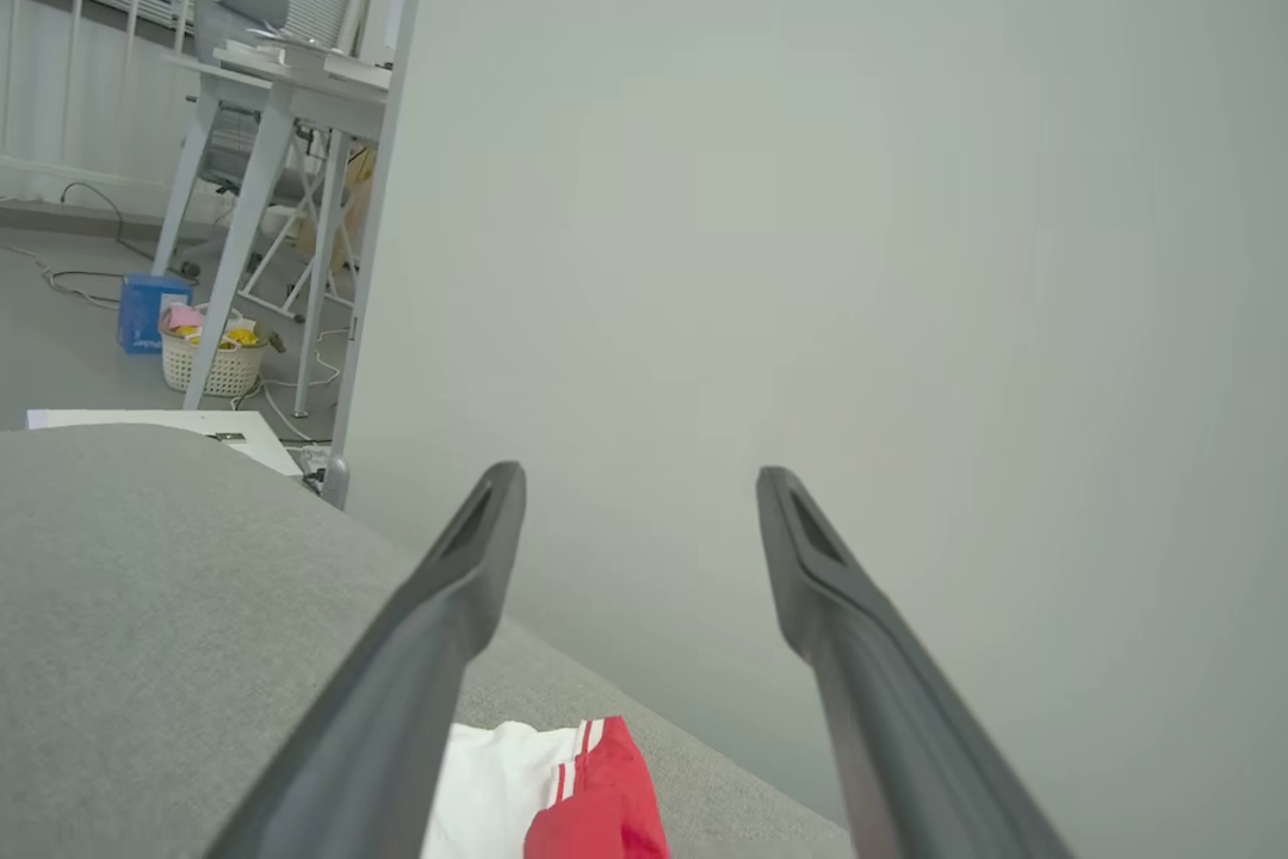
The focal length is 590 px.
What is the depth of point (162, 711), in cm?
29.5
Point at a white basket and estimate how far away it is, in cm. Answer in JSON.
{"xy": [236, 362], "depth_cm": 142.7}
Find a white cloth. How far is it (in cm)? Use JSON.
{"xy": [502, 761], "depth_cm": 32.4}
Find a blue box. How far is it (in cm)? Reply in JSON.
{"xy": [152, 294], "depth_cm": 152.7}
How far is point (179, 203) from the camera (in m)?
1.619
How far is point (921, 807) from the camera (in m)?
0.053
